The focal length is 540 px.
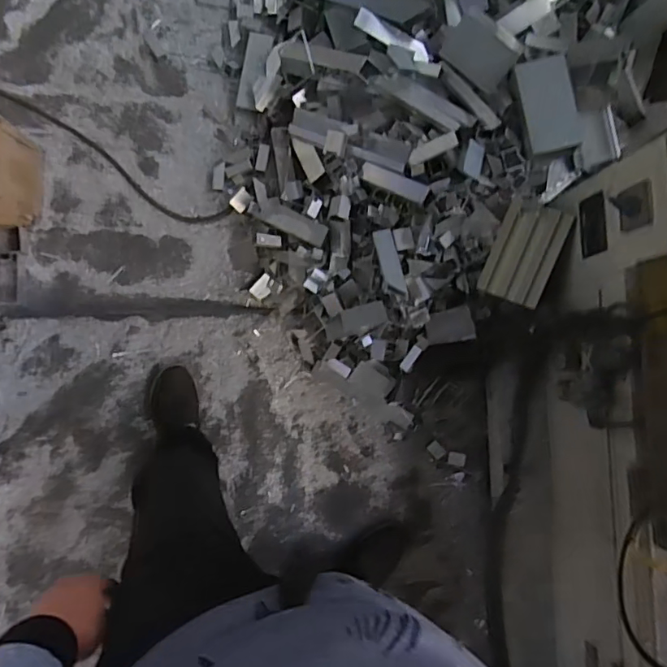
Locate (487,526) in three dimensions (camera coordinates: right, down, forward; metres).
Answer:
(0.369, 0.463, 1.299)

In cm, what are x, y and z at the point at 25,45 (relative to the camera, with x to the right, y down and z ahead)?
(-73.2, -68.6, 126.6)

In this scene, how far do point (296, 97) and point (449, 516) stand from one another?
1.109 meters

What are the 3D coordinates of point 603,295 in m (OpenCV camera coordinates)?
(0.524, -0.074, 1.046)

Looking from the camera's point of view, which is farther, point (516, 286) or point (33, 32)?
point (33, 32)

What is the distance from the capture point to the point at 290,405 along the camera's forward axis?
4.329ft

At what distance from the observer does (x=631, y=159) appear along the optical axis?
0.979m

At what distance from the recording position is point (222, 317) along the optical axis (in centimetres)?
130.3

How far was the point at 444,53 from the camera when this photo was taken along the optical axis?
1.240 metres

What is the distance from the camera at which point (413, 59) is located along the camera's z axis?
4.119ft

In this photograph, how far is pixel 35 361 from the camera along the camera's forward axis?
1.208 metres

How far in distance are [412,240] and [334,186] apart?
0.229 meters

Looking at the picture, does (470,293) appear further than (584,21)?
No

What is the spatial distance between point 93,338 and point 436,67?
3.357 ft

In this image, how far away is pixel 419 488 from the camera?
1.356 meters

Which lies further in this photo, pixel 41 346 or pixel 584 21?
pixel 584 21

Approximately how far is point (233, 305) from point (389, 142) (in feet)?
1.742

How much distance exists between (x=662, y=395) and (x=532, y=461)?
450 mm

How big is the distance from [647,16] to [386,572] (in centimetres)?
157.1

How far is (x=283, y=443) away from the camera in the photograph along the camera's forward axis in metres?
1.312

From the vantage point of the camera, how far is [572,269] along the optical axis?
1.131m
